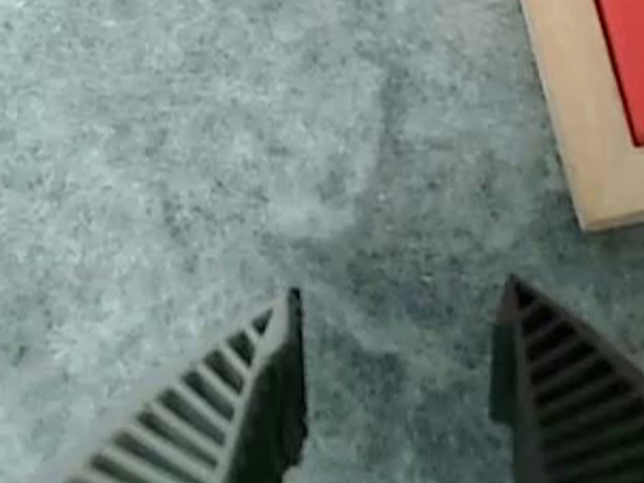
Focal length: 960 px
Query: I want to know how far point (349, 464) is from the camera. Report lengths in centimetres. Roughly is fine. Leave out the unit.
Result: 13
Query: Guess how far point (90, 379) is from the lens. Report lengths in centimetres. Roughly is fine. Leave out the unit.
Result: 14
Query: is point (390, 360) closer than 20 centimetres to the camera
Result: yes
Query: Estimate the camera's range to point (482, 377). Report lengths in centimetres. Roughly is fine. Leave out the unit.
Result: 13
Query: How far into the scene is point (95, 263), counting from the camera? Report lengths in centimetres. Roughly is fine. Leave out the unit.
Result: 14
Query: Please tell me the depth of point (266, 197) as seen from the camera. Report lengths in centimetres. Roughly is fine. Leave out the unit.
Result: 14
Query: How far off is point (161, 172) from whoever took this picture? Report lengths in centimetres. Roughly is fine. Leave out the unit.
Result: 14
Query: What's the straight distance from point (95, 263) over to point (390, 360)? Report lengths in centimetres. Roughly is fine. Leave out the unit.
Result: 5
